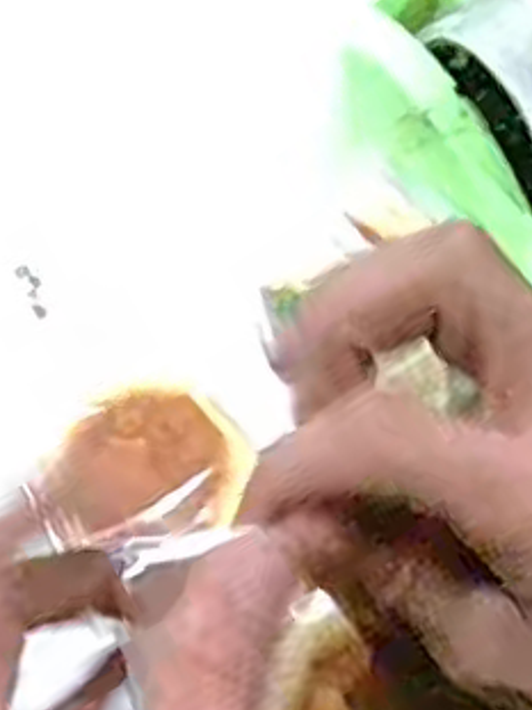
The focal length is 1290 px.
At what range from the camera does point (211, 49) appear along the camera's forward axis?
23.78 inches

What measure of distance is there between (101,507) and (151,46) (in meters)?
0.247

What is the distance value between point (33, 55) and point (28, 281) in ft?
0.429

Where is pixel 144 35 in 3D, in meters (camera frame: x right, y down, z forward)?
(-0.058, -0.153, 0.624)

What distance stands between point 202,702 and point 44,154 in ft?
1.320

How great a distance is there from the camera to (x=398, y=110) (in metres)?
0.471

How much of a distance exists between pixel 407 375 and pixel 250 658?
0.062 metres

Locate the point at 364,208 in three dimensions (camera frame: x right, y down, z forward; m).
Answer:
(0.036, -0.053, 0.472)

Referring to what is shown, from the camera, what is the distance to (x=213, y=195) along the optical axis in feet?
1.814

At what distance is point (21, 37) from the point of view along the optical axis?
2.064 feet

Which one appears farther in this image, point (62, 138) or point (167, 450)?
point (62, 138)

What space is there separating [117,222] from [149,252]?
0.023 meters

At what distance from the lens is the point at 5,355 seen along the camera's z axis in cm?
53.6

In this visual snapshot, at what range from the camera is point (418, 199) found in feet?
1.532

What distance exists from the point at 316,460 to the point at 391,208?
0.803 feet

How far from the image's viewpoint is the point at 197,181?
558mm

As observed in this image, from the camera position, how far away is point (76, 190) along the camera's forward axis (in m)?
0.573

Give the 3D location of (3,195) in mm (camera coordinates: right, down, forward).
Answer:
(-118, -71, 579)

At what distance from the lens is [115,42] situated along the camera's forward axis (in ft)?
2.040
